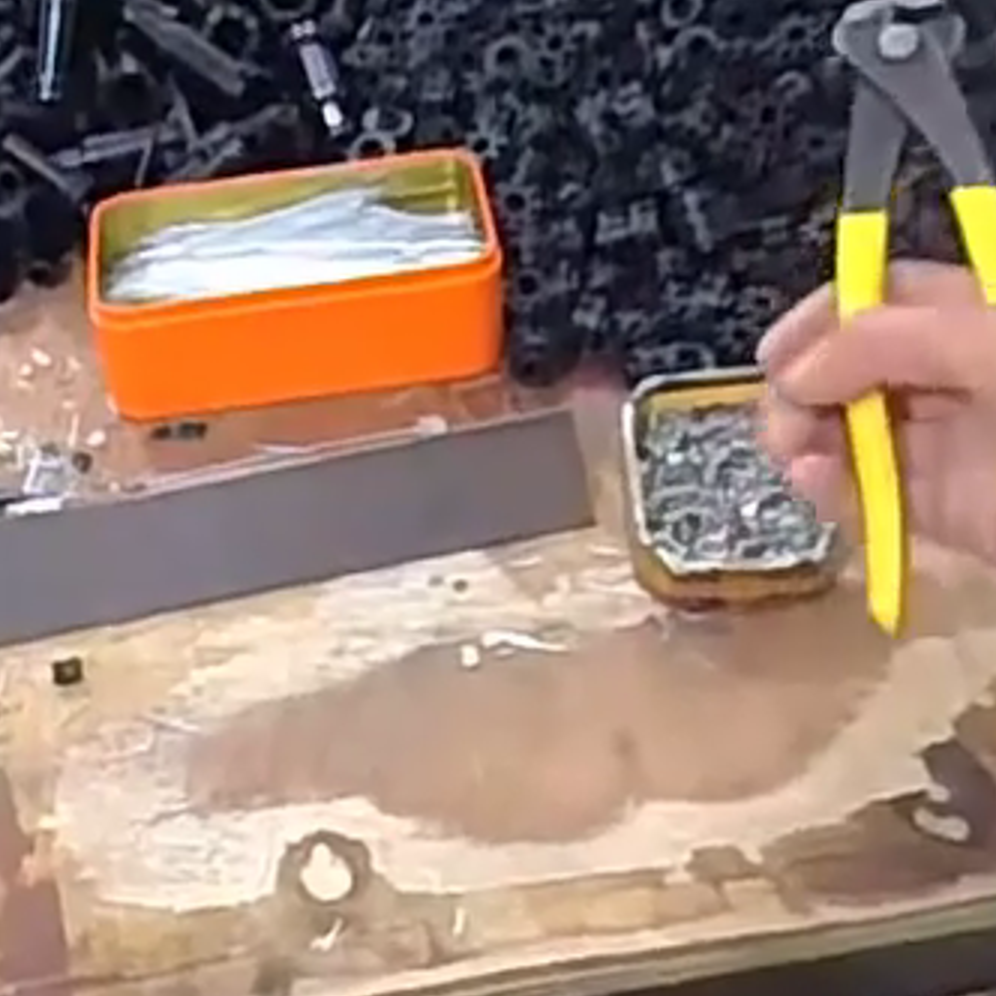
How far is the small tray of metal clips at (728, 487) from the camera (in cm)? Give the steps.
Edge pixels: (728, 367), (728, 606)
Physical size ≈ 7.5 cm
Size in the image = 606 - 367 = 239 px
Focal length ≈ 1760 px
Distance from the camera = focal length × physical size / size in the image = 1760 × 7.5 / 239 = 55.2 cm
